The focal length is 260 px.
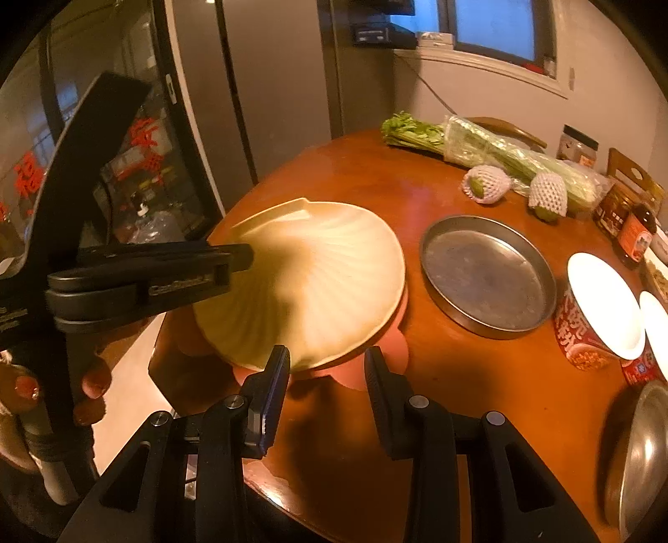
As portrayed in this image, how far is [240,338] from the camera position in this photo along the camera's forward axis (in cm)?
15.3

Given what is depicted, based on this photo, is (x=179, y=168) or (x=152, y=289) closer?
(x=152, y=289)

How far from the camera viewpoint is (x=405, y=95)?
105.9 centimetres

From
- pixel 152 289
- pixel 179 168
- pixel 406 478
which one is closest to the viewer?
pixel 152 289

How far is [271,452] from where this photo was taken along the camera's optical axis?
0.130 metres

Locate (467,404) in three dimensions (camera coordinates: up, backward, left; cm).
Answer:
(-7.8, -13.7, -9.0)

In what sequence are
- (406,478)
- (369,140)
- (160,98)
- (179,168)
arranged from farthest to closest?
(179,168) > (160,98) > (369,140) > (406,478)

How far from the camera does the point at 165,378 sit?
16.3 cm

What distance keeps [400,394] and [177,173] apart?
1.746 metres

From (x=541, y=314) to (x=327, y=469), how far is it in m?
0.208

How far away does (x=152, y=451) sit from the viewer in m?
0.045

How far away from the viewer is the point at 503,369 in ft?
0.487

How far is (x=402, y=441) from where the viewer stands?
60 millimetres

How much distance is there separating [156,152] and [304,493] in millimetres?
1682

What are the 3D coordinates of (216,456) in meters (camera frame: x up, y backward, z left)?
(-0.041, -0.047, 0.027)

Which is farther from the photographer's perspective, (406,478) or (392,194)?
(392,194)

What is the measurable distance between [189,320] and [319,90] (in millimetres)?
855

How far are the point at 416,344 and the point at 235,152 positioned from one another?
1.311 m

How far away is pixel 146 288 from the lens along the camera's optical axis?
0.073 meters

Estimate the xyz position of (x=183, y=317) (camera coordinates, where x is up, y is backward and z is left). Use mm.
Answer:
(-24, -168, 108)

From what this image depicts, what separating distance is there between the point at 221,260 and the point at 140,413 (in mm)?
1240

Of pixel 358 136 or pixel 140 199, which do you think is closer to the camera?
pixel 358 136

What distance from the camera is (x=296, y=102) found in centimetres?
76.0
